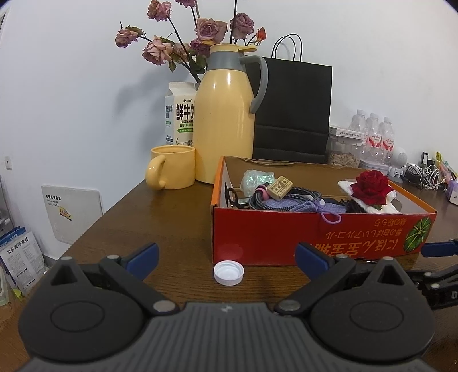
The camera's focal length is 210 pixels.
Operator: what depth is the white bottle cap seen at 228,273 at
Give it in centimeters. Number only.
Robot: 20.1
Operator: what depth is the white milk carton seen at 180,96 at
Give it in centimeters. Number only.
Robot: 48.1
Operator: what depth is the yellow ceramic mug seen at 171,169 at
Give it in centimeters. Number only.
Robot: 41.3
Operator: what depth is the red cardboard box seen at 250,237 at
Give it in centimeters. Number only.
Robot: 20.5
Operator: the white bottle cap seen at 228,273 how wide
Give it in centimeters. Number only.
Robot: 3.0
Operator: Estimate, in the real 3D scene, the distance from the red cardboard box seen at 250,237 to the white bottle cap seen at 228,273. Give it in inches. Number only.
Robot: 1.7
